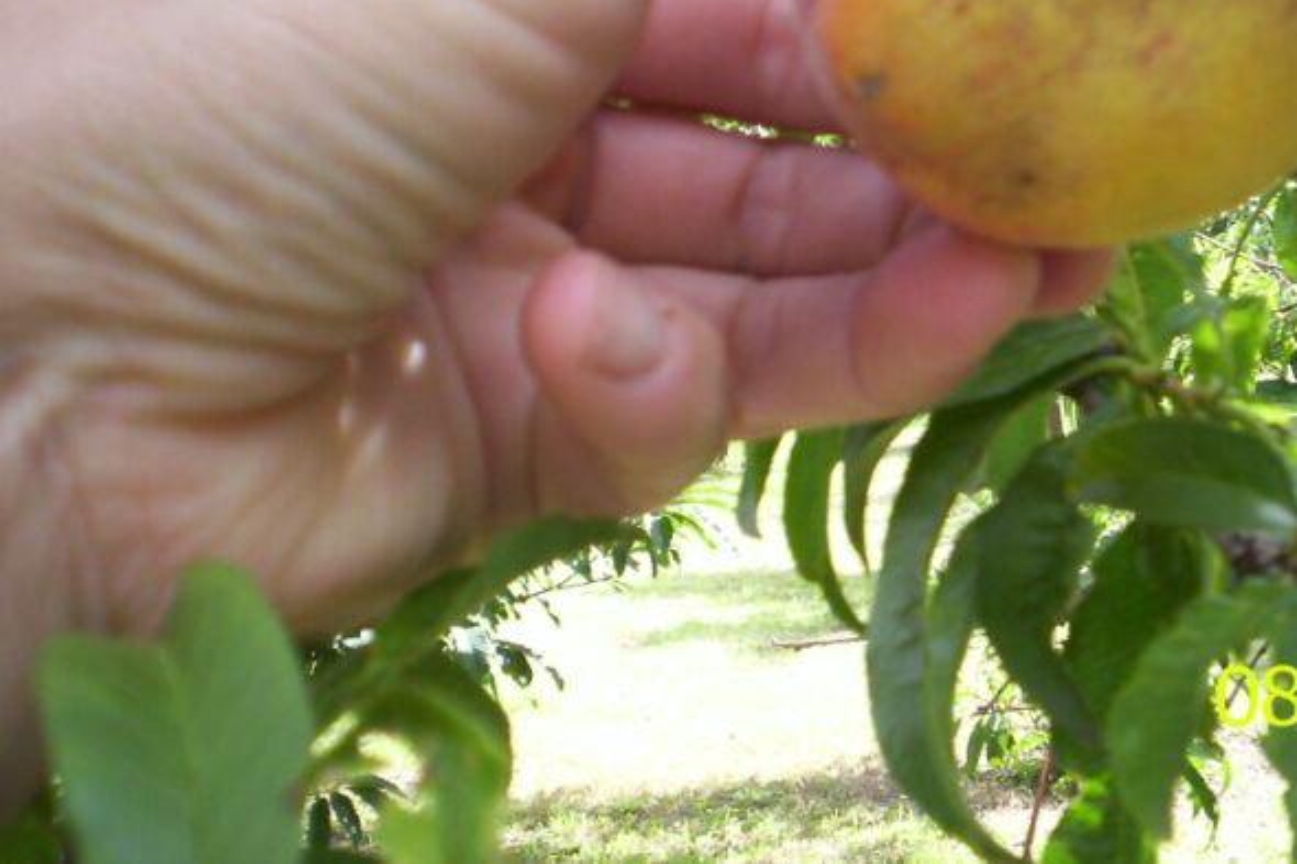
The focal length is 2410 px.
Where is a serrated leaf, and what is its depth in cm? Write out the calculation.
Pixel: (919, 638)
Edges: (924, 810), (937, 414)
Size in pixels = √((937 − 924)² + (810 − 414)²) = 396 px
True size ≈ 7.9 cm
Distance = focal length × true size ÷ size in pixels = 2410 × 7.9 ÷ 396 = 48.1 cm
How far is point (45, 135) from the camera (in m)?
0.466
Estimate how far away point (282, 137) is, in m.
0.484
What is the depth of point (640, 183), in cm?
59.2
